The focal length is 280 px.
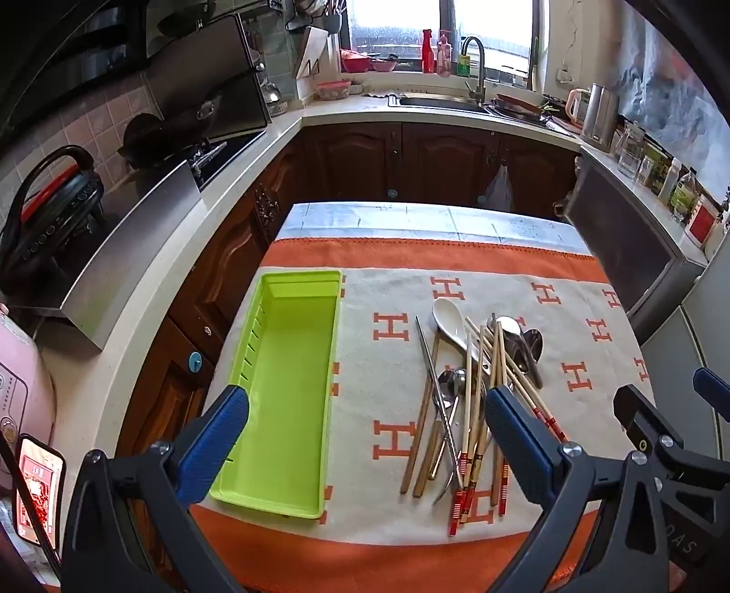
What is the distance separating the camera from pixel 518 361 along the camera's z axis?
319mm

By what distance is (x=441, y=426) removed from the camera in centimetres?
28.5

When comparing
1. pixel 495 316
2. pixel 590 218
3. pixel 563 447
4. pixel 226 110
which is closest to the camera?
pixel 563 447

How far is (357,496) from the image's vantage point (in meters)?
0.244

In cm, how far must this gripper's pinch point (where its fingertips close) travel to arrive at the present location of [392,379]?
20.4

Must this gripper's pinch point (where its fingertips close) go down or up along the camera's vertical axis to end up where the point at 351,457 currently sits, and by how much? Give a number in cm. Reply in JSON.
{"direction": "down", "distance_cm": 12.3}

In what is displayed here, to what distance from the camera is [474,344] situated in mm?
342

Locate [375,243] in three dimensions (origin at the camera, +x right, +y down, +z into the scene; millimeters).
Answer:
(21, -114, 476)

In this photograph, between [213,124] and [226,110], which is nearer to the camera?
[213,124]

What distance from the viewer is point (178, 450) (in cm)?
6.6

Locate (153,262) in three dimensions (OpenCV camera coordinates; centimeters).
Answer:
(-32.8, -7.4, 34.7)

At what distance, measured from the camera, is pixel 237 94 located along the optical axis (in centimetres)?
64.5

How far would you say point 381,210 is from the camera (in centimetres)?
55.0

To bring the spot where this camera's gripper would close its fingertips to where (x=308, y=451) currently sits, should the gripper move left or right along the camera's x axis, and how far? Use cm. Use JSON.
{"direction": "left", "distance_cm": 5.9}

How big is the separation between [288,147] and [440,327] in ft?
2.478

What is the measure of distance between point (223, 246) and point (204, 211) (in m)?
0.099

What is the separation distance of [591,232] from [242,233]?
1.141m

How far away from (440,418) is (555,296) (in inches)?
11.40

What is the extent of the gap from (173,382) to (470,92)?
152.3 centimetres

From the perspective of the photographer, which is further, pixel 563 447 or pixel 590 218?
pixel 590 218

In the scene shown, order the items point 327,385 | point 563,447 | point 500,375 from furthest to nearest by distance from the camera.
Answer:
point 500,375, point 327,385, point 563,447

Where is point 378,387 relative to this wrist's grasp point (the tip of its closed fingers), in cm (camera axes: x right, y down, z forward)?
(1.8, 5.7, 19.0)

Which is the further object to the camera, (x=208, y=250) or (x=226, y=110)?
(x=226, y=110)

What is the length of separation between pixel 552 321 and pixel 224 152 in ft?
2.813

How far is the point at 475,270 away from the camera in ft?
1.407

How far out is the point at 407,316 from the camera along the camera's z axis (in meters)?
0.381

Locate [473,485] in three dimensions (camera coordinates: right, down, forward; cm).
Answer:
(11.4, 18.2, 23.3)
